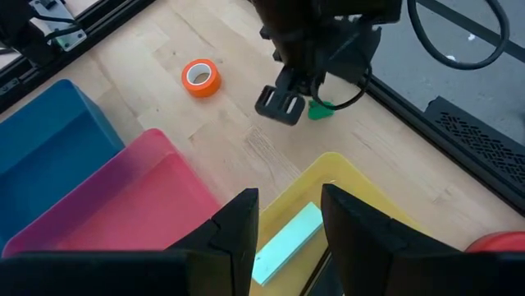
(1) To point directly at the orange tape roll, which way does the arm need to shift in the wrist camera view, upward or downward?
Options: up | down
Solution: up
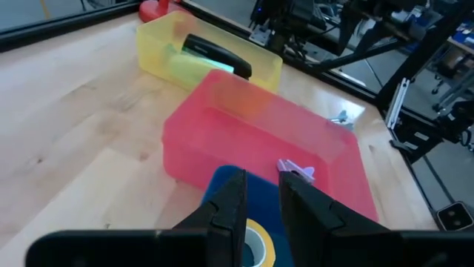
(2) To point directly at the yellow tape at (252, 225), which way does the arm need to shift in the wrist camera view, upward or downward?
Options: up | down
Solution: down
